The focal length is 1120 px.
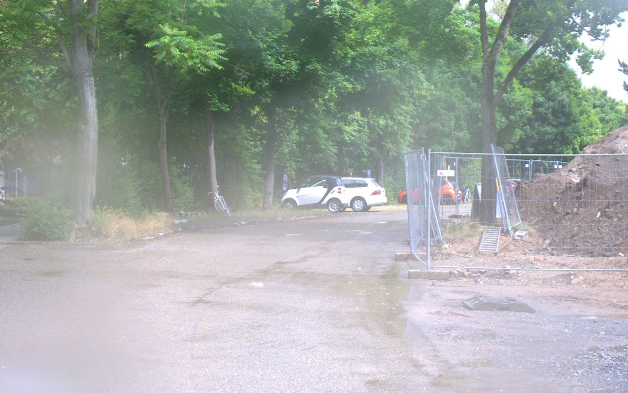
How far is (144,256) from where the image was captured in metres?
22.3

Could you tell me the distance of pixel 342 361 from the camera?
10172mm

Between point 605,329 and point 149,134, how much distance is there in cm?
2749

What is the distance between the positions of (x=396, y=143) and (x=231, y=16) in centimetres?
3157

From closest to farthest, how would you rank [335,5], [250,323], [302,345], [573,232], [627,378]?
[627,378]
[302,345]
[250,323]
[573,232]
[335,5]

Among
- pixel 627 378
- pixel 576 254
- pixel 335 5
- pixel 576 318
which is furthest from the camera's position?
pixel 335 5

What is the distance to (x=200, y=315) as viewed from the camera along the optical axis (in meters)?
13.3

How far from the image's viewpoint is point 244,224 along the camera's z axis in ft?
108

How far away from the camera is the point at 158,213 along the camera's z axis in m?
29.4

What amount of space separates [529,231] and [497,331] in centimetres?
1324

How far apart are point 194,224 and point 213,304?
15825mm

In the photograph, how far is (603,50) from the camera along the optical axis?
2836 centimetres

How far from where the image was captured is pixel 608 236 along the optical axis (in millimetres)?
23408

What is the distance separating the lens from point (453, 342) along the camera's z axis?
38.7 ft

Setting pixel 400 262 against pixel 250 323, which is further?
pixel 400 262

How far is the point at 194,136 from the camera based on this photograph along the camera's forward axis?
138 ft

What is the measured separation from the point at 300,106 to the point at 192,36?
941cm

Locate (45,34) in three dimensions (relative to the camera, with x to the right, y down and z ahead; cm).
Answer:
(-560, -330, 2355)

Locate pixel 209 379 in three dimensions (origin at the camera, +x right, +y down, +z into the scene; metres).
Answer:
(-0.85, 1.53, 9.26)

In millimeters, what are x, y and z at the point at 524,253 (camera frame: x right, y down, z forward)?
(4335, 1227, 22816)

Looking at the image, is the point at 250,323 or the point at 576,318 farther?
the point at 576,318

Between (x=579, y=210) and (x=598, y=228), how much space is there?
3689 mm

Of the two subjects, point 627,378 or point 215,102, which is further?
point 215,102
